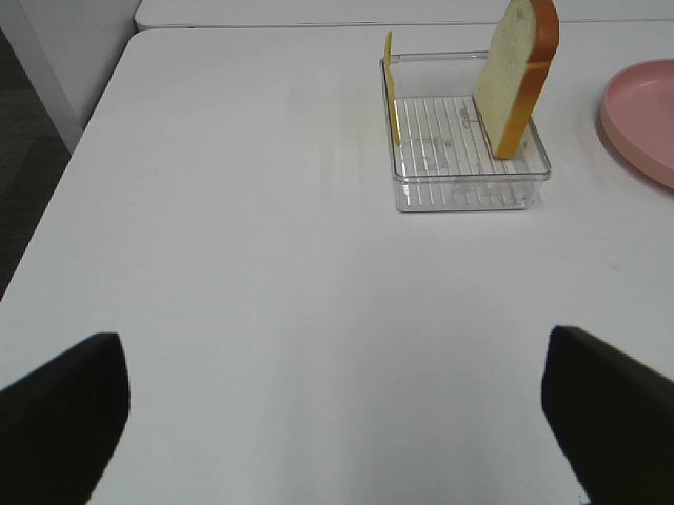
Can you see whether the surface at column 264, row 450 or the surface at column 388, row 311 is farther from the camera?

I think the surface at column 388, row 311.

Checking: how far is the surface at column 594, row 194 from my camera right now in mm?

489 mm.

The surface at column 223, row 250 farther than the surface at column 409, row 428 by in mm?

I'd say 100 mm.

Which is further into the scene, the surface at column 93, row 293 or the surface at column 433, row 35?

The surface at column 433, row 35 is farther.

